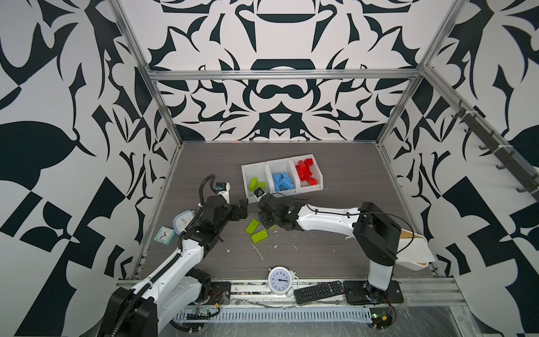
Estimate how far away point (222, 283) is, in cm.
76.9
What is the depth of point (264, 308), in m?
0.727
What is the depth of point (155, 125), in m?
1.039
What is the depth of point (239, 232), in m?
0.901
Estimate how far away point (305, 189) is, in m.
1.007
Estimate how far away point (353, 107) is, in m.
1.123
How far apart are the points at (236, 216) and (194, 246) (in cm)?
21.1
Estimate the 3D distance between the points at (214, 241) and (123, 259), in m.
0.456
